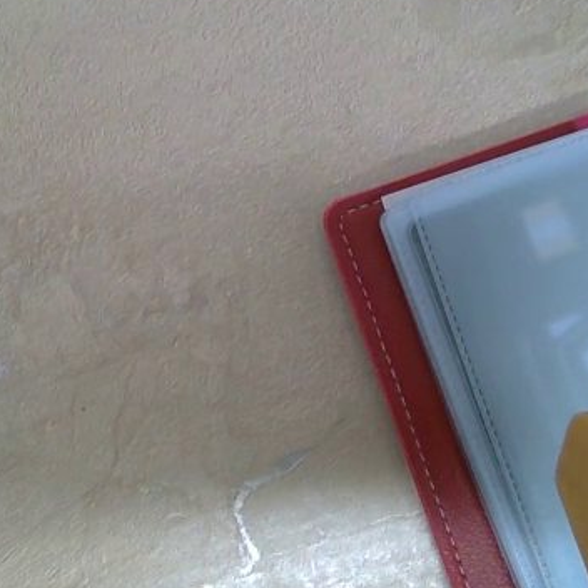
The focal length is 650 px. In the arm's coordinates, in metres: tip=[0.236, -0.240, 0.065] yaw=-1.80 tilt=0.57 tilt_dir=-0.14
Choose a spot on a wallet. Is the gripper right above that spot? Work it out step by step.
Wallet: at (565, 299)
Going straight down, the gripper lands at: (241, 393)
Error right in the image ≈ 0.065 m
Error up in the image ≈ 0.020 m
Image right, in the arm's axes = (cos(yaw), sin(yaw)) = (cos(-1.80), sin(-1.80)) = (-0.227, -0.974)
Image up, in the arm's axes = (-sin(yaw), cos(yaw)) = (0.974, -0.227)
Move = error right · image right + error up · image up = 0.065 · (-0.227, -0.974) + 0.020 · (0.974, -0.227) = (0.005, -0.068) m
New position = tip + move = (0.236, -0.240) + (0.005, -0.068) = (0.241, -0.308) m
Length of the move = √(0.005² + (-0.068)²) = 0.068 m
Lined up (within 0.02 m)? 0.068 ≥ 0.02, so no
